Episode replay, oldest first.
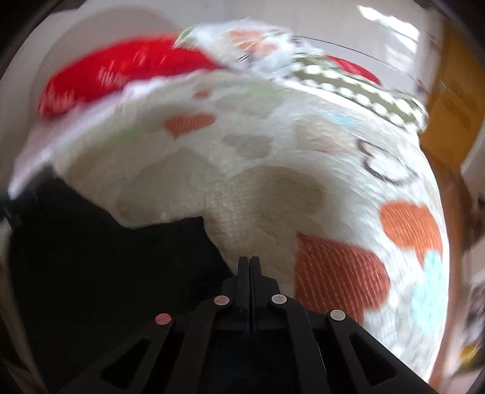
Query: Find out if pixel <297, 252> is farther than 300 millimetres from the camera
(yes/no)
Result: no
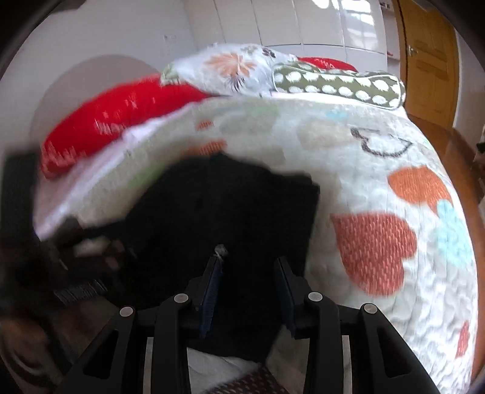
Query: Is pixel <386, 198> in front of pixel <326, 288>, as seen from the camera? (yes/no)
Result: no
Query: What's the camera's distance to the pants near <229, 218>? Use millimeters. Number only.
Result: 139
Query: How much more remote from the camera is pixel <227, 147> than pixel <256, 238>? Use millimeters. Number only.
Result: 182
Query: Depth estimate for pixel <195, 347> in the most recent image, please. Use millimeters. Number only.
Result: 106
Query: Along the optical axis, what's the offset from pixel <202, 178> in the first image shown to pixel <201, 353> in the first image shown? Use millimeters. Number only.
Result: -139
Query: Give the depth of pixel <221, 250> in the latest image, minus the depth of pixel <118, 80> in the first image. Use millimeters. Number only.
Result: -317
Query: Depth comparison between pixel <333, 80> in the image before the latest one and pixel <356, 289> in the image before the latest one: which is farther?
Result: pixel <333, 80> in the image before the latest one
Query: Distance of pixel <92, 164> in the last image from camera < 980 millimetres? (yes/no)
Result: yes
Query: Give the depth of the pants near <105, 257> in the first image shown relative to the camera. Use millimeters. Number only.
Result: 112
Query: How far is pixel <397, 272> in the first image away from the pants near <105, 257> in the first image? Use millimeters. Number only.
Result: 240
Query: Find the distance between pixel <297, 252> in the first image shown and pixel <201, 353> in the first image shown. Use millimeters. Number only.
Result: 105
